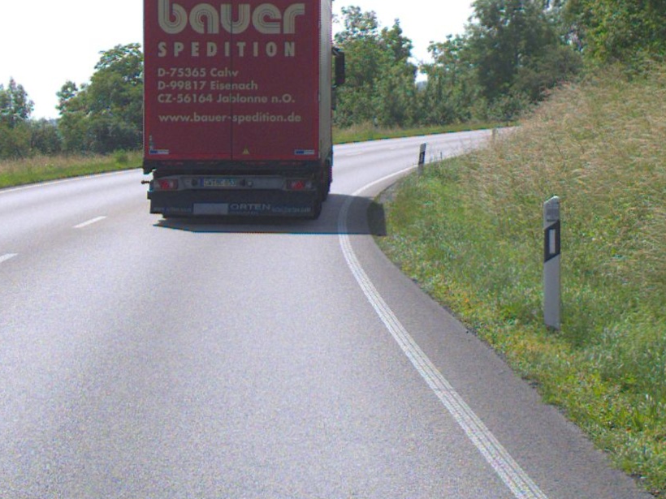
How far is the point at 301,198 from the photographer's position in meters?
39.2

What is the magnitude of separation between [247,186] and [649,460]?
2697cm

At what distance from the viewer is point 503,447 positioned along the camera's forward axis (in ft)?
43.3

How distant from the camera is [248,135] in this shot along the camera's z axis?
39026mm

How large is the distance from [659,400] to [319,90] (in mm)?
23541

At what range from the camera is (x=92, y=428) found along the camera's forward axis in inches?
543

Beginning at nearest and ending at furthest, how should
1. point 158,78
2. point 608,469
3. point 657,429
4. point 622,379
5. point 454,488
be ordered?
point 454,488 → point 608,469 → point 657,429 → point 622,379 → point 158,78

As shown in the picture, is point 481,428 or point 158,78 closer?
point 481,428

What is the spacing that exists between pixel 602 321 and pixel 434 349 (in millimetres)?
2537

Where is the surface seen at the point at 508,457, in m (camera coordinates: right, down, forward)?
(0.80, 0.94, 12.84)

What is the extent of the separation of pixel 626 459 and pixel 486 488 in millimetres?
1261

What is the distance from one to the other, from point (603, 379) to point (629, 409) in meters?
1.36

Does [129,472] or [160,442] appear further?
[160,442]

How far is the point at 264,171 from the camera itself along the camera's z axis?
42.5 meters

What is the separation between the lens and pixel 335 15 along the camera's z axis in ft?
127

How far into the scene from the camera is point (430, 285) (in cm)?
2589

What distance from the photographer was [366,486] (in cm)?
1176

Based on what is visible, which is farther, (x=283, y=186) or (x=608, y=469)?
(x=283, y=186)

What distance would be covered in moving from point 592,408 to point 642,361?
2108 millimetres

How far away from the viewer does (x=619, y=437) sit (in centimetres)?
1345

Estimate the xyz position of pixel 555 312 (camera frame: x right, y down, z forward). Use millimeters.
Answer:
(1726, 490, 21851)

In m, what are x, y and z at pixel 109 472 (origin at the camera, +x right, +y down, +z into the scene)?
(-0.96, 0.95, 11.97)

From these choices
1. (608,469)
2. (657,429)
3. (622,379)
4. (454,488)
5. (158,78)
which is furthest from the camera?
(158,78)
